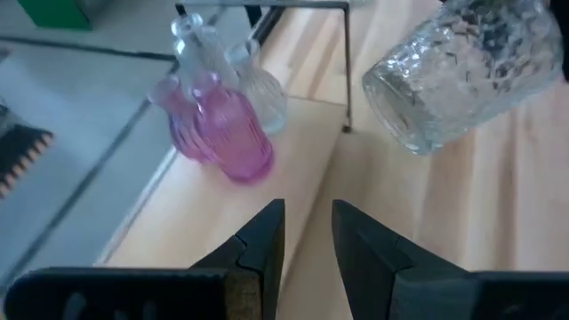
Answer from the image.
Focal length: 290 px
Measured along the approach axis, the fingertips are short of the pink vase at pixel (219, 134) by 0.169m.
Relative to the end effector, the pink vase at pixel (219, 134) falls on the left.
